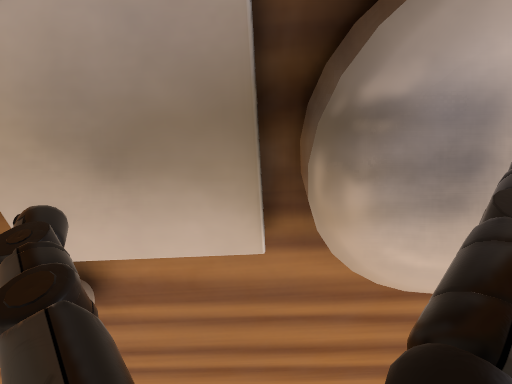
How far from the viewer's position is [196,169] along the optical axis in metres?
0.157

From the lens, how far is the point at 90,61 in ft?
0.422

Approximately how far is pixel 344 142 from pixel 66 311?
0.369ft

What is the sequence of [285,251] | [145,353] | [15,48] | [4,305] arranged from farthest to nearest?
1. [145,353]
2. [285,251]
3. [15,48]
4. [4,305]

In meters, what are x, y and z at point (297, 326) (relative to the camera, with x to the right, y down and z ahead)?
(0.040, 0.129, 0.276)

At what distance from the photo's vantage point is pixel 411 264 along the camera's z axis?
6.44 inches

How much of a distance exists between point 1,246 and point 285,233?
159 millimetres

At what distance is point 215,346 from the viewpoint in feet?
0.968

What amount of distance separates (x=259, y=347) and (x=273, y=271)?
113 millimetres

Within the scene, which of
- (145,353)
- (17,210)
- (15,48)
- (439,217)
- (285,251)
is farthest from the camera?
(145,353)

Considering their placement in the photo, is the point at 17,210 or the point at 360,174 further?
the point at 17,210

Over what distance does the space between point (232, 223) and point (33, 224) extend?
0.321ft

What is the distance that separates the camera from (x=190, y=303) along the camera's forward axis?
258 millimetres

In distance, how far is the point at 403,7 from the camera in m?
0.100

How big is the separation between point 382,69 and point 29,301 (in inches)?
5.30

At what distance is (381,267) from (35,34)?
0.203 m

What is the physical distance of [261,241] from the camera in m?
0.185

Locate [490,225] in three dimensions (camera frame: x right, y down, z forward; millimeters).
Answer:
(51, 7, 62)

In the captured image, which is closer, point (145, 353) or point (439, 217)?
point (439, 217)

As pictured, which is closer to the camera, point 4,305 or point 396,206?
point 4,305

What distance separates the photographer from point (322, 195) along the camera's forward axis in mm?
139

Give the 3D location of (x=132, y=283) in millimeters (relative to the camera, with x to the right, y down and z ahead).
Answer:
(-105, 78, 244)

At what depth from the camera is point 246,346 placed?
29.5 centimetres
